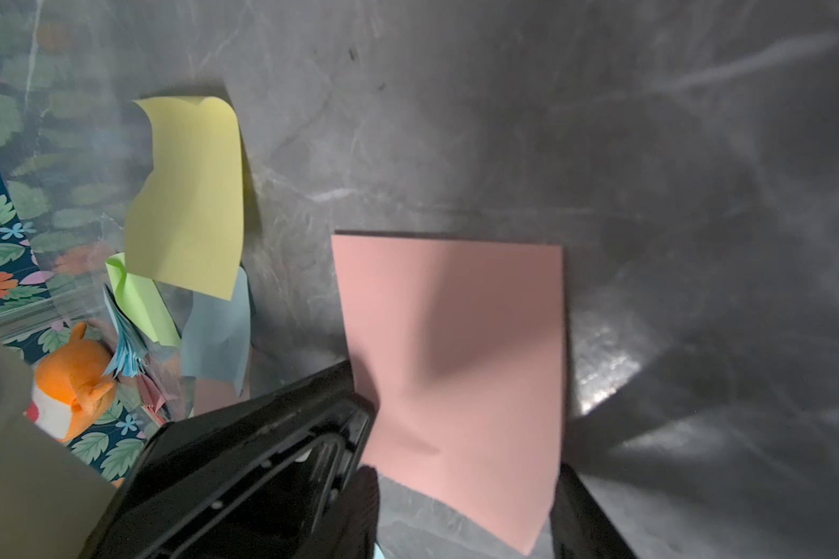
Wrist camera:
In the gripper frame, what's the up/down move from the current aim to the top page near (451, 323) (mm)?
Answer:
up by 33 mm
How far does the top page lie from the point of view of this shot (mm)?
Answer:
100 mm
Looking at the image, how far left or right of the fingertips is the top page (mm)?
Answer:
left by 1 mm
